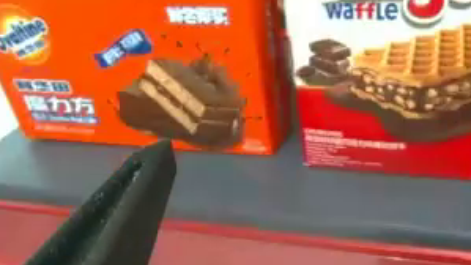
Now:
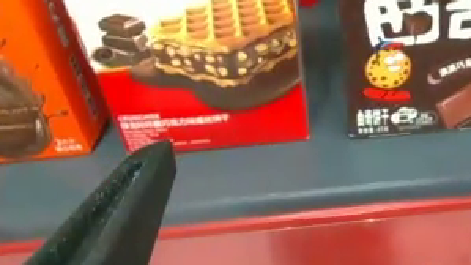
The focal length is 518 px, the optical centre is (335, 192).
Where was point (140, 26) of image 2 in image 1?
[346, 52]
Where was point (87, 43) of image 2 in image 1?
[296, 61]
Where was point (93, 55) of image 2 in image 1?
[298, 72]
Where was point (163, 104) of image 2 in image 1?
[347, 125]
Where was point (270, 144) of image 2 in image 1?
[437, 178]
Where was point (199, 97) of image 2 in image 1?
[382, 123]
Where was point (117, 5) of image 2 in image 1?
[331, 31]
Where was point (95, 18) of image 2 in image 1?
[308, 40]
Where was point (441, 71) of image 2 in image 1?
out of view
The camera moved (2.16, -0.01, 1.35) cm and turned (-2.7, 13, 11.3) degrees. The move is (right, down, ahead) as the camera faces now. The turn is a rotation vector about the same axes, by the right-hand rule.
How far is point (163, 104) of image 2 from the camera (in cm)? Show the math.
In image 1: (347, 125)
Lens distortion: small
Without the rotation = (347, 125) rotated by (2.7, -13, -11.3) degrees = (212, 109)
Parallax in x = 212 - 163 = 49 px
Pixels from centre = 212 - 335 = -123 px
Depth = (focal length × move right - pixels from centre × move ahead) / parallax = (518 × 2.16 - (-123) × 1.35) / 49 = (1118.88 - (-166.05)) / 49 = 1284.93 / 49 = 26.2 cm
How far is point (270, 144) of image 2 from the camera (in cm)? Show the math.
In image 1: (437, 178)
Lens distortion: small
Without the rotation = (437, 178) rotated by (2.7, -13, -11.3) degrees = (312, 146)
Parallax in x = 312 - 270 = 42 px
Pixels from centre = 312 - 335 = -23 px
Depth = (focal length × move right - pixels from centre × move ahead) / parallax = (518 × 2.16 - (-23) × 1.35) / 42 = (1118.88 - (-31.05)) / 42 = 1149.93 / 42 = 27.4 cm
